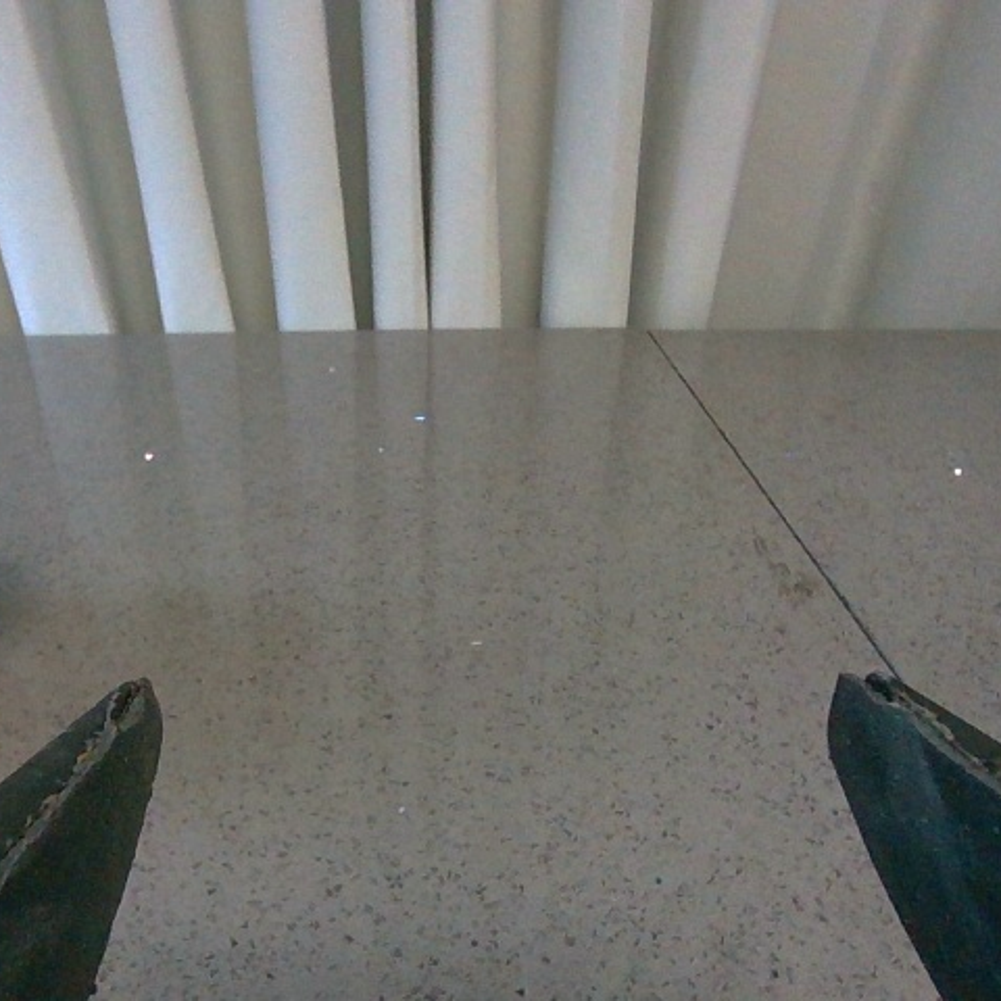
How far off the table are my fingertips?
Approx. 162 millimeters
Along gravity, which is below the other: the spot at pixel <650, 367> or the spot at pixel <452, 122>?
The spot at pixel <650, 367>
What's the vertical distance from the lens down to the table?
Approx. 232 millimeters
